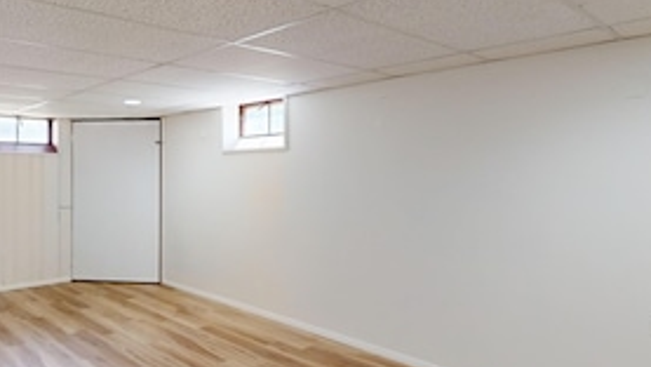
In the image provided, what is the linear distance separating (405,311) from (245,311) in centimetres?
173

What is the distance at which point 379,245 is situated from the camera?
13.2ft

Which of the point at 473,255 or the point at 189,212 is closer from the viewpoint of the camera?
the point at 473,255

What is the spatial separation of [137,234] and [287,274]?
2.33 m

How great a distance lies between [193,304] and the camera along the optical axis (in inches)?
195

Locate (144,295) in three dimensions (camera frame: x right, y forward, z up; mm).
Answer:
(-2170, 5137, -1319)

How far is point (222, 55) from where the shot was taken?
284 centimetres

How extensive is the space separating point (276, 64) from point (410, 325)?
2.20m

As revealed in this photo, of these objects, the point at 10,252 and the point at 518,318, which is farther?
the point at 10,252

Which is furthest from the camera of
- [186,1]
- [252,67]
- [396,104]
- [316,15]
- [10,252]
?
[10,252]

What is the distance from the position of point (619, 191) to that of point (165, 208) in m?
4.37

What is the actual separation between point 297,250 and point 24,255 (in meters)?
3.51

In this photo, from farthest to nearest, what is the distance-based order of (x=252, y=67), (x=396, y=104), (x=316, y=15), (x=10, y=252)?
(x=10, y=252) > (x=396, y=104) > (x=252, y=67) > (x=316, y=15)

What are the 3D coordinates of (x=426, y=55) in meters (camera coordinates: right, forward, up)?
(0.54, 3.22, 0.80)

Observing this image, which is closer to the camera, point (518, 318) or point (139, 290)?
point (518, 318)

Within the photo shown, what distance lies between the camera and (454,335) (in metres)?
3.69

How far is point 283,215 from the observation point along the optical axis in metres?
4.61

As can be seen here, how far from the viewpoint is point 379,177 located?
4018 mm

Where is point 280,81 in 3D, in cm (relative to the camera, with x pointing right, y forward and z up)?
(-43, 382, 82)

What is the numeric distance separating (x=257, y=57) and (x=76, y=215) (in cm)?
405

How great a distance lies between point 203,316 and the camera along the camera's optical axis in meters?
4.58

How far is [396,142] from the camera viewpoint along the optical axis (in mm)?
3918

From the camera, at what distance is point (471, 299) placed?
363cm
